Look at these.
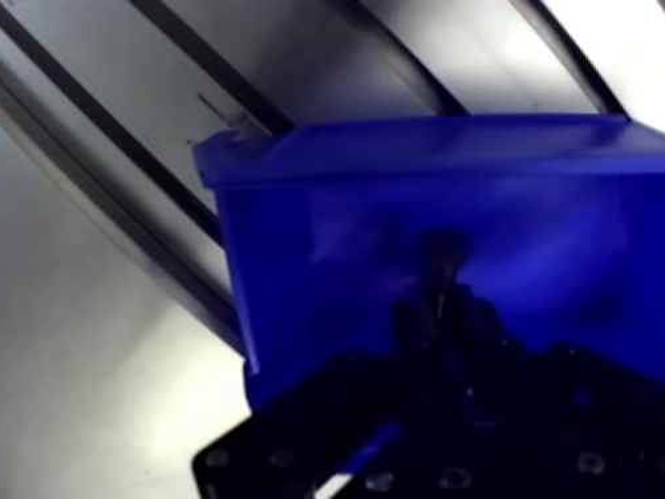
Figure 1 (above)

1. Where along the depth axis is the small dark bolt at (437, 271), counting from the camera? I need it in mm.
Roughly 188 mm.
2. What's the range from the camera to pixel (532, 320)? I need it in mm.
Roughly 206 mm.
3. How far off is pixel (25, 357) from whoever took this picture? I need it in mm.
Roughly 238 mm.
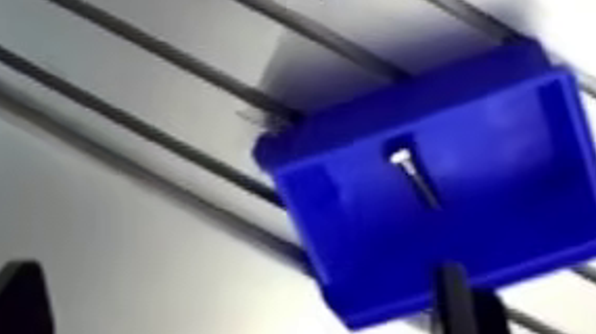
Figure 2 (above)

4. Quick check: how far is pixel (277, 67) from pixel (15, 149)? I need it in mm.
Roughly 171 mm.
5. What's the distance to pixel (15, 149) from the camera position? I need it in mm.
Roughly 472 mm.
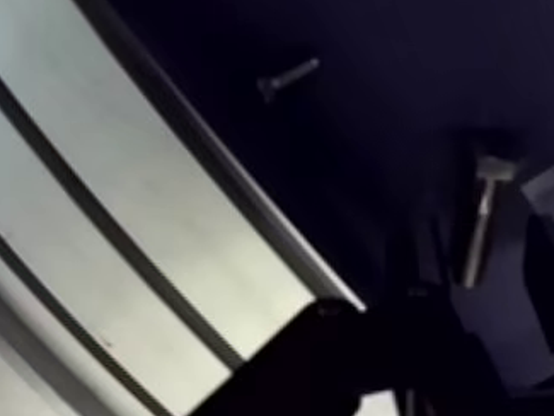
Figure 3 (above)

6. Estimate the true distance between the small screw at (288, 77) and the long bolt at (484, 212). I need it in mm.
Roughly 64 mm.
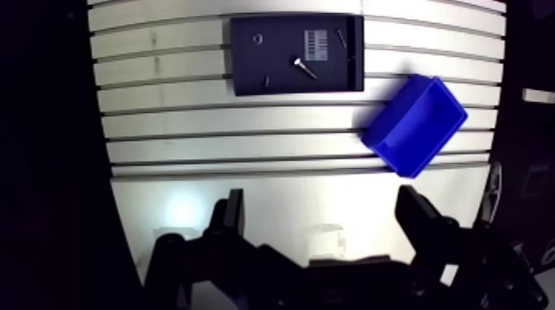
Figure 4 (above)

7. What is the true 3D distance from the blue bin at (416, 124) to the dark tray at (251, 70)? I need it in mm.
Roughly 317 mm.
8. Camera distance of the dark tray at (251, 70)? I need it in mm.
Roughly 497 mm.
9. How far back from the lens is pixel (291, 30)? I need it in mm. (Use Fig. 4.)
Roughly 475 mm.
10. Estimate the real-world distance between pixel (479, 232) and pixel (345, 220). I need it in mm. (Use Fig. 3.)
Roughly 39 mm.
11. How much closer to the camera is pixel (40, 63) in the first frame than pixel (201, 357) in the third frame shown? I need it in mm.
56 mm.
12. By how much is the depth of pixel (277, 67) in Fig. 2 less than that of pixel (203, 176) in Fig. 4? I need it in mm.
125 mm.
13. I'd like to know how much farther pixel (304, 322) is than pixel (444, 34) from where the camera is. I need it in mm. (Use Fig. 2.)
Roughly 73 mm.
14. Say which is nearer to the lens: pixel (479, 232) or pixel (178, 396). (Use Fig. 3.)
Pixel (479, 232).
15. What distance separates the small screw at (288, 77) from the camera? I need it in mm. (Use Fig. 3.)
Roughly 171 mm.
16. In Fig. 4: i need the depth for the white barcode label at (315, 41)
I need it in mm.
Roughly 481 mm.
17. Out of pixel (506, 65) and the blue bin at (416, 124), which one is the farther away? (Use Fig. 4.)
Pixel (506, 65).
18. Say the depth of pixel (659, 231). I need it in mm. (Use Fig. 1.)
Roughly 156 mm.
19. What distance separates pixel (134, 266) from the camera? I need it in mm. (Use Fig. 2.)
Roughly 494 mm.
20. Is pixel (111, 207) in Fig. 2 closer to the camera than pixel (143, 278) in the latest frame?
Yes.
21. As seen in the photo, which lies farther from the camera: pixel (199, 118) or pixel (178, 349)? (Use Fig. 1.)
Pixel (178, 349).
